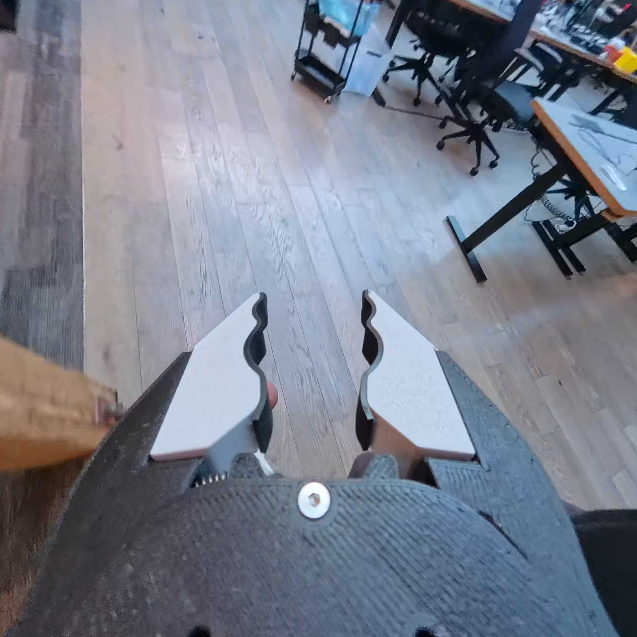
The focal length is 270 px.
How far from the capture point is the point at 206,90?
178.4 cm

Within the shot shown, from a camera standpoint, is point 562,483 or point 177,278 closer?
point 177,278

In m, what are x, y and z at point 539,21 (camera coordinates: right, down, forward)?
(1.765, -2.378, 2.136)

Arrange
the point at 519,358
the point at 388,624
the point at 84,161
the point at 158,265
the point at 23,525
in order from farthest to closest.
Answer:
the point at 519,358
the point at 84,161
the point at 158,265
the point at 23,525
the point at 388,624

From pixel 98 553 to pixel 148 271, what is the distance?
1354 millimetres

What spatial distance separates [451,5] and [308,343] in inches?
104.92

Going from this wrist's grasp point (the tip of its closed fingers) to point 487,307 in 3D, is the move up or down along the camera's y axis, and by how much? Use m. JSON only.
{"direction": "up", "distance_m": 0.057}

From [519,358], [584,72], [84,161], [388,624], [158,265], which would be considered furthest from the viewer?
[584,72]

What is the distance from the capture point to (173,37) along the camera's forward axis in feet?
6.245

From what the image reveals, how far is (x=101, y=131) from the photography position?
139.5 cm

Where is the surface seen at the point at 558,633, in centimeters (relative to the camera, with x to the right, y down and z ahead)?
(3.3, 4.3, 3.7)

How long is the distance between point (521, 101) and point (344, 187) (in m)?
1.732

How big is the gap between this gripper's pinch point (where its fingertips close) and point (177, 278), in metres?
1.234

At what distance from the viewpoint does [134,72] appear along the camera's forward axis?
164.5 centimetres

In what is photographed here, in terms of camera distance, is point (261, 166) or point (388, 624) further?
point (261, 166)

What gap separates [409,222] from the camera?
6.194 ft

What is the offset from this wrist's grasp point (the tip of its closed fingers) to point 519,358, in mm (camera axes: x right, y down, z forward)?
(1249, 265, 1512)

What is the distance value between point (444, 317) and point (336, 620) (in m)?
1.751

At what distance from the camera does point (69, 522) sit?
1.99 inches

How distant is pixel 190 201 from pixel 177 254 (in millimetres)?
339

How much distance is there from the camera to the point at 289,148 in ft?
5.933

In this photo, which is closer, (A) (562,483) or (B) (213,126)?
(A) (562,483)

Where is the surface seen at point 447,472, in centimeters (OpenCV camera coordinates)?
(2.8, 3.4, 5.8)

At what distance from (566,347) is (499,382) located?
2.511ft

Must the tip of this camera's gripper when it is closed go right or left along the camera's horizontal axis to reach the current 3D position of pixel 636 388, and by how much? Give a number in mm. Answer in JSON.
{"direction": "right", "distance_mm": 2268}

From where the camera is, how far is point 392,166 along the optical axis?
211.6cm

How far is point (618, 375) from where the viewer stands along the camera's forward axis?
6.229 ft
